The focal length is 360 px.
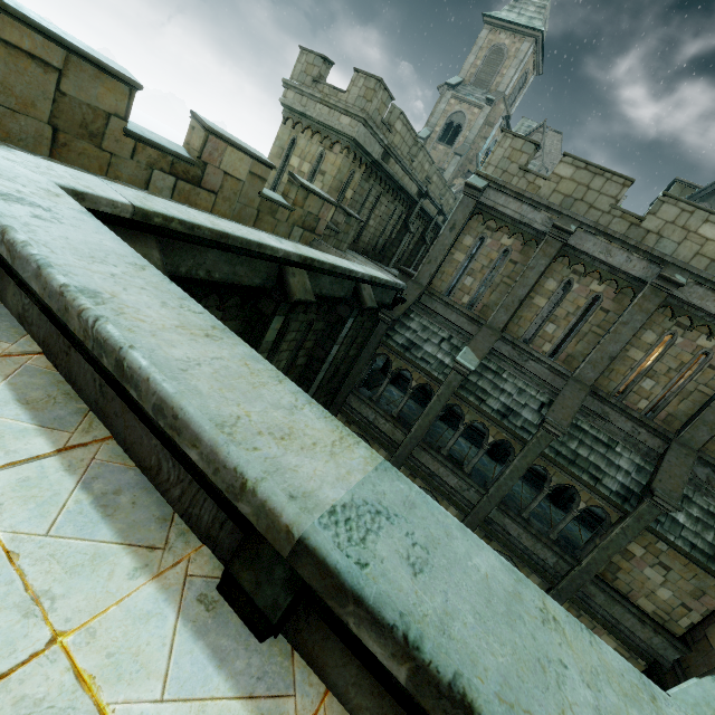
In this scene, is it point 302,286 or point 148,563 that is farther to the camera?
point 302,286

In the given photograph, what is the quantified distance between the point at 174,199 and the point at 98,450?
8.20 m

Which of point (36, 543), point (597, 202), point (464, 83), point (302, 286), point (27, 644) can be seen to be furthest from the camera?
point (464, 83)

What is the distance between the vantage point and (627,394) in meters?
11.2

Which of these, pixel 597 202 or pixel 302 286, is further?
pixel 597 202

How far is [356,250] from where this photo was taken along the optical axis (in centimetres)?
1859

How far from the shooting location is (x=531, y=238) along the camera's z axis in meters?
12.0

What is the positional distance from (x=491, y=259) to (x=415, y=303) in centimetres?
309

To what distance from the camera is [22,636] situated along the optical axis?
117 centimetres

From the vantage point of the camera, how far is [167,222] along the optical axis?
14.4ft

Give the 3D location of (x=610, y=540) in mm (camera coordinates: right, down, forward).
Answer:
(7432, 5365, 10500)

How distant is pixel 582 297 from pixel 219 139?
37.4 feet

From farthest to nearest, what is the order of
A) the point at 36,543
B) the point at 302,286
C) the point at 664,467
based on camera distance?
the point at 664,467
the point at 302,286
the point at 36,543

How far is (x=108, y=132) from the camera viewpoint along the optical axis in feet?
21.8

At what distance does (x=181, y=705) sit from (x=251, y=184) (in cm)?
1064

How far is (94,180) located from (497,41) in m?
41.0

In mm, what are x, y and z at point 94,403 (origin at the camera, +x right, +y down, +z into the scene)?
(-1509, 266, 2051)

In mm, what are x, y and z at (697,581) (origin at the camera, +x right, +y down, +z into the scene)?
(9426, 6207, 9906)

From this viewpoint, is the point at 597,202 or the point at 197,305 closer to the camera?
the point at 197,305

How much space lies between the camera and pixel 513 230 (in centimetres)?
1223

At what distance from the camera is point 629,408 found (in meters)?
11.1

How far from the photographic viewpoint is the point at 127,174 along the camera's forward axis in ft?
23.9

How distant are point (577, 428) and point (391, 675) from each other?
12320 millimetres
